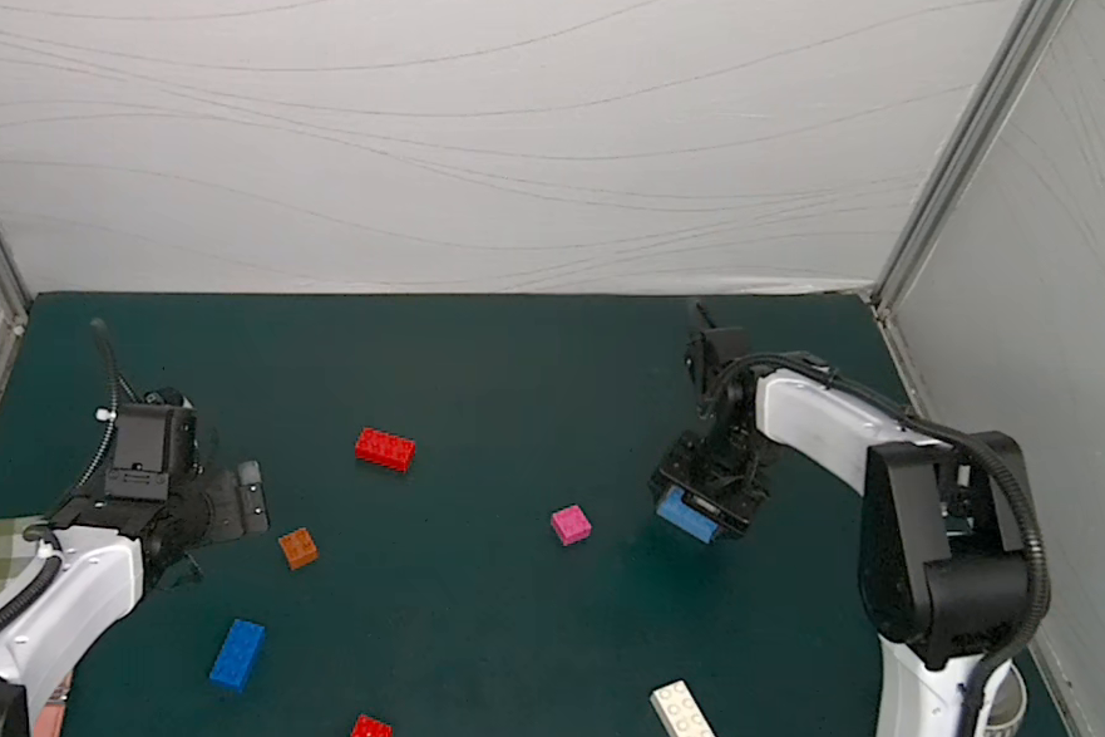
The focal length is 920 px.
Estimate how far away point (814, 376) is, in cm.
73.0
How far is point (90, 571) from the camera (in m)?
0.582
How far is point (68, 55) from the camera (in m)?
0.994
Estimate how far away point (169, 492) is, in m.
0.709
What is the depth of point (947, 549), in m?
0.566
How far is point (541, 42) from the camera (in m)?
0.998
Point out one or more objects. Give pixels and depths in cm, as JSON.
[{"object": "red sloped lego brick", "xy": [393, 451], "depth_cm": 106.8}]
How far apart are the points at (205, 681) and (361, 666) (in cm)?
15.2
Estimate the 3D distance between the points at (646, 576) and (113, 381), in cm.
61.6
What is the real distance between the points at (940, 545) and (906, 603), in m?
0.042
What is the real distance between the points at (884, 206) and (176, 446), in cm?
94.5
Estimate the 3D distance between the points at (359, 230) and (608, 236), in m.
0.327
